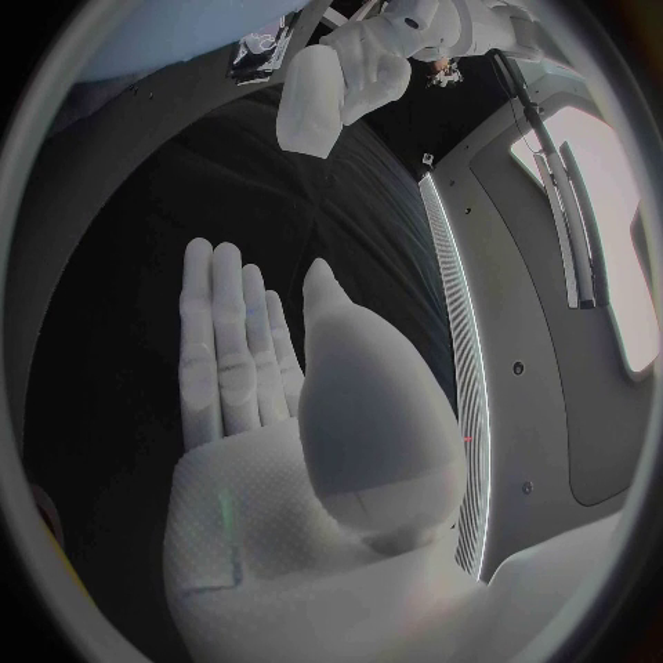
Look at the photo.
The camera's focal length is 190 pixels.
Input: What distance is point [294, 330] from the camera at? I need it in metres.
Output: That's 0.544 m.
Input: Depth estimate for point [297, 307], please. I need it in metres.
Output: Its depth is about 0.572 m.
